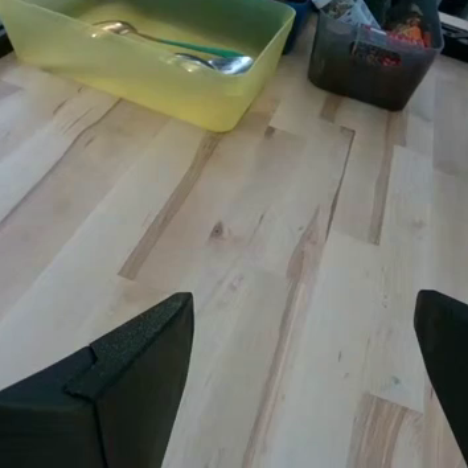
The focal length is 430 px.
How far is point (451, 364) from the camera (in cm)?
9.0
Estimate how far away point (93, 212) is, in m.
0.321
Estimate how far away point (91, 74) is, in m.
0.406
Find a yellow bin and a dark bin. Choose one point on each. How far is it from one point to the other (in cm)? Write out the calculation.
Yellow bin: pixel (134, 66), depth ≈ 38.4 cm
Dark bin: pixel (380, 85), depth ≈ 48.2 cm
Offset in the image plane ≈ 24.7 cm
Depth offset = 48.2 - 38.4 = 9.8 cm
Total distance = sqrt(offset in the image plane^2 + depth offset^2) = sqrt(24.7^2 + 9.8^2) = 26.6 cm
